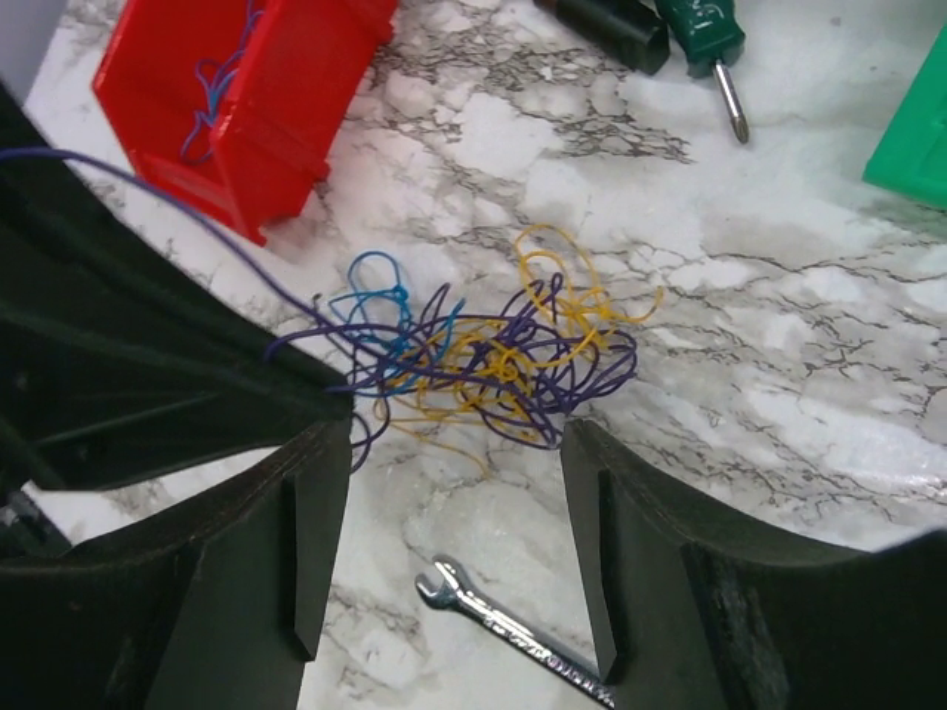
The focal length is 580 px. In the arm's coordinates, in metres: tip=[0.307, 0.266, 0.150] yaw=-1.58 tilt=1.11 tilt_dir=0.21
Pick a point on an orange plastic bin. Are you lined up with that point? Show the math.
Orange plastic bin: at (311, 48)
Where the gripper would land, going straight down: (580, 451)
Gap right in the picture ≈ -0.120 m
Gap up in the picture ≈ 0.210 m
Picture right, in the arm's axes = (cos(yaw), sin(yaw)) = (cos(-1.58), sin(-1.58)) = (-0.009, -1.000)
Picture up, in the arm's axes = (-sin(yaw), cos(yaw)) = (1.000, -0.009)
Move = gap right * picture right + gap up * picture up = -0.120 * (-0.009, -1.000) + 0.210 * (1.000, -0.009) = (0.211, 0.118) m
Target = tip + move = (0.307, 0.266) + (0.211, 0.118) = (0.518, 0.384) m
Length of the move = sqrt(0.211^2 + 0.118^2) = 0.242 m
Lined up (within 0.02 m)? 0.242 >= 0.02, so no
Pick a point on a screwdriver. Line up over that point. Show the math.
Screwdriver: at (705, 28)
Where the gripper would land, going straight down: (580, 451)
Gap right in the picture ≈ 0.069 m
Gap up in the picture ≈ 0.176 m
Picture right, in the arm's axes = (cos(yaw), sin(yaw)) = (cos(-1.58), sin(-1.58)) = (-0.009, -1.000)
Picture up, in the arm's axes = (-sin(yaw), cos(yaw)) = (1.000, -0.009)
Move = gap right * picture right + gap up * picture up = 0.069 * (-0.009, -1.000) + 0.176 * (1.000, -0.009) = (0.175, -0.071) m
Target = tip + move = (0.307, 0.266) + (0.175, -0.071) = (0.482, 0.195) m
Length of the move = sqrt(0.175^2 + (-0.071)^2) = 0.189 m
Already lined up (within 0.02 m)? 0.189 >= 0.02, so no
